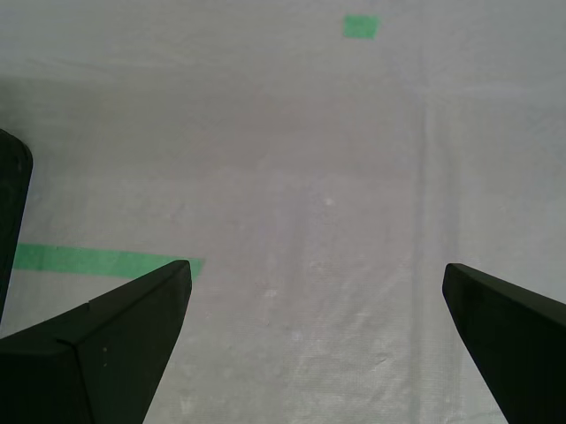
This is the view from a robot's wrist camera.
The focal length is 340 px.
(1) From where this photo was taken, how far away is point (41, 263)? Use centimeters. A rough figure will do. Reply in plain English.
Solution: Roughly 25 cm from the viewpoint.
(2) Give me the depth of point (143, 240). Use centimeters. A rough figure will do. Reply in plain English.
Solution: It's 25 cm away.
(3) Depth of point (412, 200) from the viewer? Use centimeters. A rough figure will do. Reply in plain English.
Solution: I'd estimate 27 cm.
